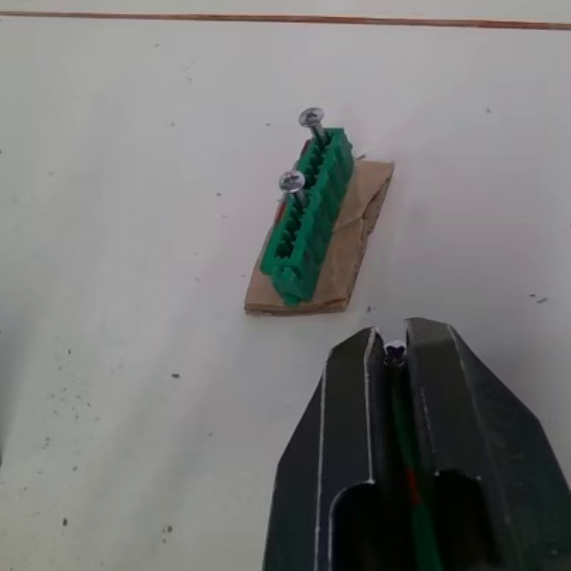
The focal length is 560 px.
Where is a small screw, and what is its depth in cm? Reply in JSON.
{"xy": [311, 118], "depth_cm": 13.6}
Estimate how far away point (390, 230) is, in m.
0.134
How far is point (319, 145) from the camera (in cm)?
13.8
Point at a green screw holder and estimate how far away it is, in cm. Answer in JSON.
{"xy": [303, 228], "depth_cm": 12.7}
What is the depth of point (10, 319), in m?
0.147
